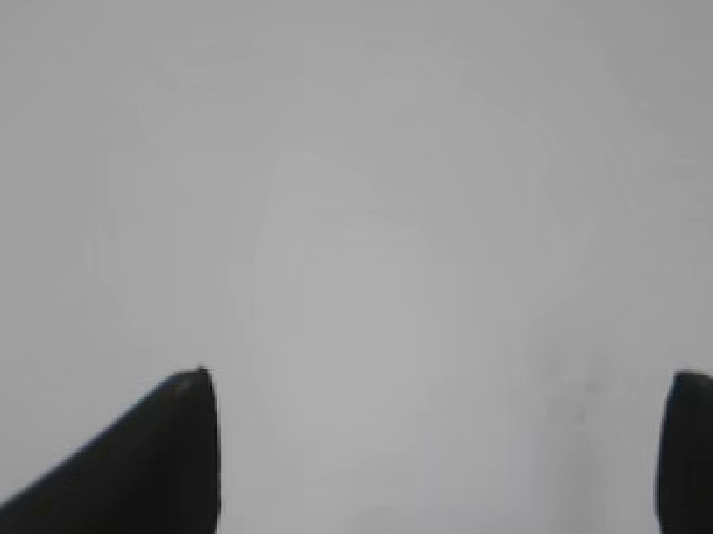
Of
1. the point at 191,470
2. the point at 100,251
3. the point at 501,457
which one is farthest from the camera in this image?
the point at 100,251

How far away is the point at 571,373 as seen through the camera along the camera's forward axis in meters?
0.319

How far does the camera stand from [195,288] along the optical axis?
0.338 meters

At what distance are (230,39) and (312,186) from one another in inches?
3.08

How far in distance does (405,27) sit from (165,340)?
16.4cm

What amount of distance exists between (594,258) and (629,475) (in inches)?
3.20

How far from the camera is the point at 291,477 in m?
0.314

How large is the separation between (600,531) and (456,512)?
0.165ft

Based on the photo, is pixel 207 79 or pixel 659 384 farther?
pixel 207 79

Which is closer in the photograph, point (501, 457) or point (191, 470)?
point (191, 470)

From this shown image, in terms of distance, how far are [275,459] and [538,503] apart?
94 millimetres

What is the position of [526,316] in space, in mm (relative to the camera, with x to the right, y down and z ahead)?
(65, 19, 326)

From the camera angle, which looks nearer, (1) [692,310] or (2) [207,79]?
(1) [692,310]

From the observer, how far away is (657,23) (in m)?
0.360

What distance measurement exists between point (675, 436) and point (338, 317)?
0.227 metres

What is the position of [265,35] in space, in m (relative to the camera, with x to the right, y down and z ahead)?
(-0.039, -0.100, 0.370)

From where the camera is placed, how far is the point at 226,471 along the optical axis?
31.6cm

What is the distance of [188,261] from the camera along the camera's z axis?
1.119 ft

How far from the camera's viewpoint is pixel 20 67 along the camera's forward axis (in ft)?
1.220

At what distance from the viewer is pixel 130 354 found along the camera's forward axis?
33.1cm

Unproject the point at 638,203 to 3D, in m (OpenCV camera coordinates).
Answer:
(0.113, -0.025, 0.336)

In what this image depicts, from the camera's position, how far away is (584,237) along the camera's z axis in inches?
13.14

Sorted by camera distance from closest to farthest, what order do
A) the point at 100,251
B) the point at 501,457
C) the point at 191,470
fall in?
the point at 191,470 < the point at 501,457 < the point at 100,251
